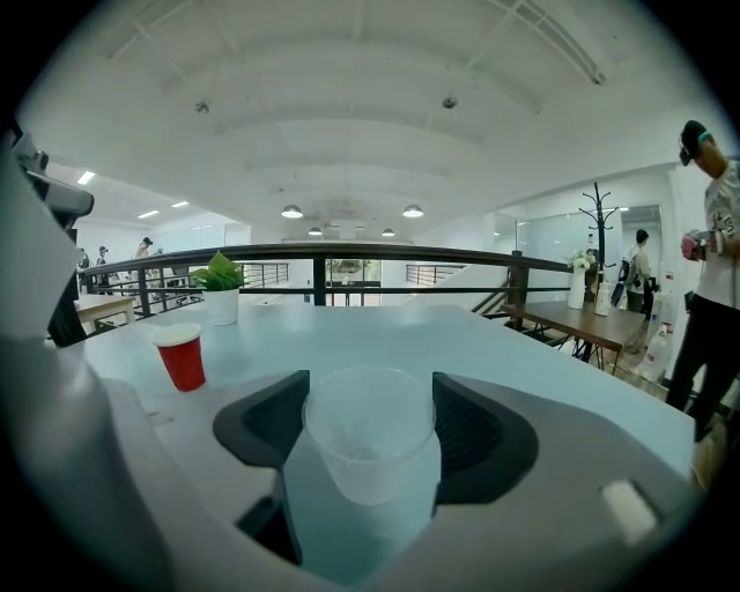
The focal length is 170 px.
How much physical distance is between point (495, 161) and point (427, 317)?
4052mm

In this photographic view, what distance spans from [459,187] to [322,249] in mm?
4719

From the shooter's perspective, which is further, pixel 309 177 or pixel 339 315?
pixel 309 177

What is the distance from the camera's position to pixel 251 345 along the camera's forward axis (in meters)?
0.33

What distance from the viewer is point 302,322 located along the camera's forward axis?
50.4cm

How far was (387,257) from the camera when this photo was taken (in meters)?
0.89

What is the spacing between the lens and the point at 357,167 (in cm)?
407.4

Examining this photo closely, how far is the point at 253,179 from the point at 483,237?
20.732ft

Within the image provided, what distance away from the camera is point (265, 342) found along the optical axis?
1.156ft

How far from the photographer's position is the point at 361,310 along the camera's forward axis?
0.66 metres

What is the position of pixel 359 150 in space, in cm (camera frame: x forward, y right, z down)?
(345.4, -28.7, -323.2)

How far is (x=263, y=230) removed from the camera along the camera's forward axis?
18.201ft

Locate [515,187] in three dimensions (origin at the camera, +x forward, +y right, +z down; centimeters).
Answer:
(233.9, 257.5, -181.5)

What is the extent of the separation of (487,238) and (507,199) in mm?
1122

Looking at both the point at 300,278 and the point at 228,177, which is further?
the point at 300,278

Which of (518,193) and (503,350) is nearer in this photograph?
(503,350)

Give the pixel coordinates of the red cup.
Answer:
(182, 356)

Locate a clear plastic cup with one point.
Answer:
(370,445)

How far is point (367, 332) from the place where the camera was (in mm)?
449
